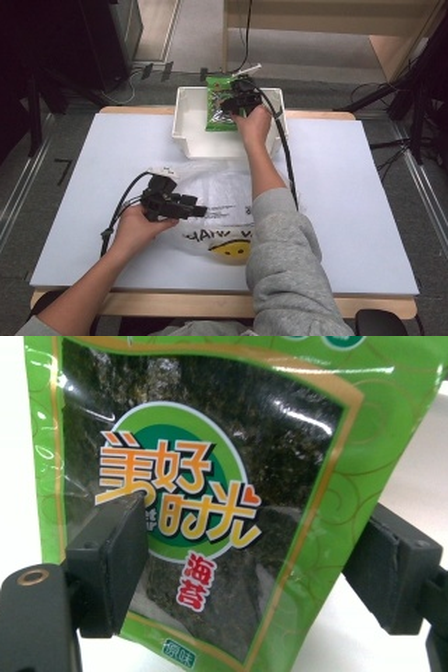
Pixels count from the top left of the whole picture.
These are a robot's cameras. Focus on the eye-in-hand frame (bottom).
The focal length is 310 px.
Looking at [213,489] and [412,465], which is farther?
[412,465]

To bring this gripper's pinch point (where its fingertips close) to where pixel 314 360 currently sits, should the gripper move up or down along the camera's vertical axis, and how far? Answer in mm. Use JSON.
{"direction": "up", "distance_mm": 39}

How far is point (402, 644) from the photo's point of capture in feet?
0.421

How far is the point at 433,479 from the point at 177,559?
9.5cm

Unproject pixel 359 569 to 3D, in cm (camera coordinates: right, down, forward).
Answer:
(3.6, 1.7, 8.1)

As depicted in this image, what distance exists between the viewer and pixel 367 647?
0.129 metres

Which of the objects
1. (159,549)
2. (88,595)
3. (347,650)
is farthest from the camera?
(347,650)

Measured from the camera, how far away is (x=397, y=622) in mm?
70

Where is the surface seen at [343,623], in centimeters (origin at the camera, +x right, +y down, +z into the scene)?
(5.2, 5.2, 13.3)

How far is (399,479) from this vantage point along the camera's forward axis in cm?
11.5

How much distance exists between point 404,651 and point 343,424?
11.3 cm

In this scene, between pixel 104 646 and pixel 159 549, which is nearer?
pixel 159 549

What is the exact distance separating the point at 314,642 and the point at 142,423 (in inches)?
4.47

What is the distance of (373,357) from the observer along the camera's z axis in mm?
64

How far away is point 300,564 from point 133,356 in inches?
2.52

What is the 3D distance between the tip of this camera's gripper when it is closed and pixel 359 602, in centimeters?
6.8

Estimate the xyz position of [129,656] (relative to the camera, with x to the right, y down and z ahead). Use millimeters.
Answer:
(-42, 67, 134)

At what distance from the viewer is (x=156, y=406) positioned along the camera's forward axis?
0.075 m

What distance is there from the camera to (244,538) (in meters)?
0.076

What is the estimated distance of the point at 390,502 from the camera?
12.8 centimetres

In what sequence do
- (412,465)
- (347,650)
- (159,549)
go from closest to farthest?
1. (159,549)
2. (412,465)
3. (347,650)

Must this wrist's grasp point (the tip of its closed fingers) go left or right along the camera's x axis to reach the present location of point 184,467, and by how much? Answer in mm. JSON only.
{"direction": "left", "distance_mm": 20}

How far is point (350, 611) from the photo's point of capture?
0.134 metres

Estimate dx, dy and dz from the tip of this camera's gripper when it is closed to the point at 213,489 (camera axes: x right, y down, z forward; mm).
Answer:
(-11, -11, -26)

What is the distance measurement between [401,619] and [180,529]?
57mm

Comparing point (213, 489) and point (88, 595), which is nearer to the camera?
point (88, 595)

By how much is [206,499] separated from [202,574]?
21mm
